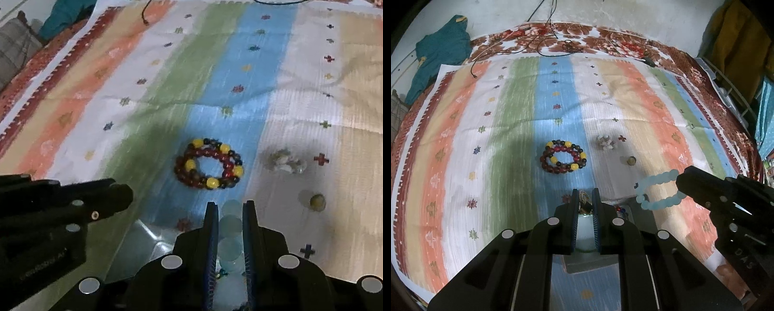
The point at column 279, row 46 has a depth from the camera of 0.456 metres.
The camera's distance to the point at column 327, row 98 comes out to 0.350 metres.
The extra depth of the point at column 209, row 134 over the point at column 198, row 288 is 0.305 metres.
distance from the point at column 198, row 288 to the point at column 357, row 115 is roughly 0.353 metres
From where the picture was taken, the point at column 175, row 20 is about 0.606 metres away.
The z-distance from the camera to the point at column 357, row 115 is 0.321 metres.
